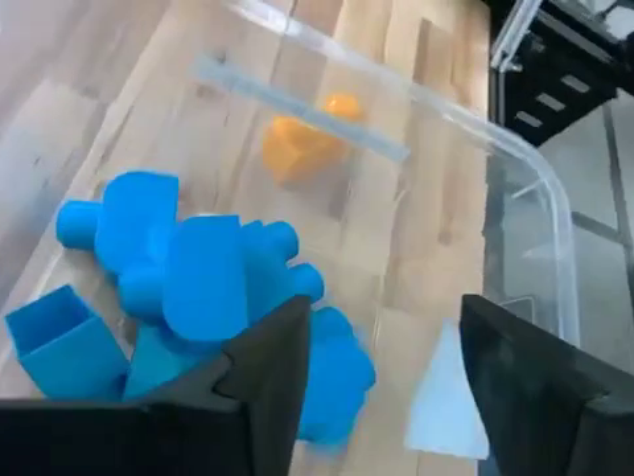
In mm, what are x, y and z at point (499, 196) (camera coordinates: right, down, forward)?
(177, -40, 401)

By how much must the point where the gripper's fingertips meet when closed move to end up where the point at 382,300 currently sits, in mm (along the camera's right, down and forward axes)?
(30, 26, 206)

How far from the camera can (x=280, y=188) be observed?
31.8cm

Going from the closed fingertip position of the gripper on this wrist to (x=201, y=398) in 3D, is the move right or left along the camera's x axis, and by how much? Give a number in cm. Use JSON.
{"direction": "left", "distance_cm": 3.4}

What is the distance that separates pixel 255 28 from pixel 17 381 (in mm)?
302

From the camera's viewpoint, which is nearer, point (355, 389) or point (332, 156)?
point (355, 389)

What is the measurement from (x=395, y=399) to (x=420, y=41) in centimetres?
35.6

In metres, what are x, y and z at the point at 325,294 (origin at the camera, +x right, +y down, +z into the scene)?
(0.007, 0.039, 0.300)

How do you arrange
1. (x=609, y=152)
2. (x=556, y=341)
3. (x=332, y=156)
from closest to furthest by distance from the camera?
(x=556, y=341) < (x=332, y=156) < (x=609, y=152)

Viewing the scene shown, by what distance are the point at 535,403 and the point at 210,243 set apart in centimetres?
16.6

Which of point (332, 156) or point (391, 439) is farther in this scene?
point (332, 156)

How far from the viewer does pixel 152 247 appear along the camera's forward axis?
0.23m

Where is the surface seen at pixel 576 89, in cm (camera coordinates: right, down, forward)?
(36.8, -21.1, 57.7)

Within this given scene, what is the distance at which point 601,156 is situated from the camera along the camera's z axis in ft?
6.67

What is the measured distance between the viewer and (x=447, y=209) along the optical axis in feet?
1.21

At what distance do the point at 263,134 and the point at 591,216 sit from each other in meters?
1.98

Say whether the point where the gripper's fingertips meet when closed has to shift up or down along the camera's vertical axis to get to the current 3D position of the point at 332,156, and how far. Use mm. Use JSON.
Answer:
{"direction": "up", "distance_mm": 85}

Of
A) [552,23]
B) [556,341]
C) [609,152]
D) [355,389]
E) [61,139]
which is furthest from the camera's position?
[609,152]

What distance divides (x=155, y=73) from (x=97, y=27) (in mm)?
50

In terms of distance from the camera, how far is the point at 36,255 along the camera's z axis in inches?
9.76

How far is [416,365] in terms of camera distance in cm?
30.5

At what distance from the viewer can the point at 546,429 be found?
0.215 feet

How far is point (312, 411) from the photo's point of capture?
225 mm

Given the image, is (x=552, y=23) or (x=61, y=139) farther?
(x=552, y=23)

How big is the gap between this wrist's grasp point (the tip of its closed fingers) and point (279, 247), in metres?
0.15

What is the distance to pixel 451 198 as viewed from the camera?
1.231ft

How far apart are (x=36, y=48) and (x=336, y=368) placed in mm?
280
